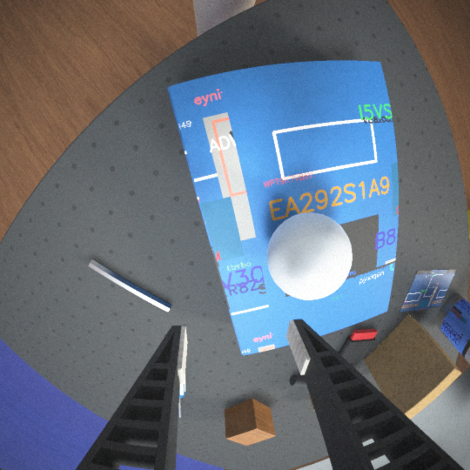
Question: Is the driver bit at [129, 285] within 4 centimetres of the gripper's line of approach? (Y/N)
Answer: N.

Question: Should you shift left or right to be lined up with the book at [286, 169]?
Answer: Easy: right.

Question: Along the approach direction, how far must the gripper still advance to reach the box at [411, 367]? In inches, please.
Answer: Around 1.4 inches to go.

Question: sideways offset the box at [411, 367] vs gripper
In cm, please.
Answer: 19.7 centimetres to the right to line up with the box at [411, 367].

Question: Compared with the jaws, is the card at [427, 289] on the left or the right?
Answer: The card at [427, 289]? right.

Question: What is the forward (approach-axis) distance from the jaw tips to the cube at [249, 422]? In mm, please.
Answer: 64 millimetres from the fingertips.

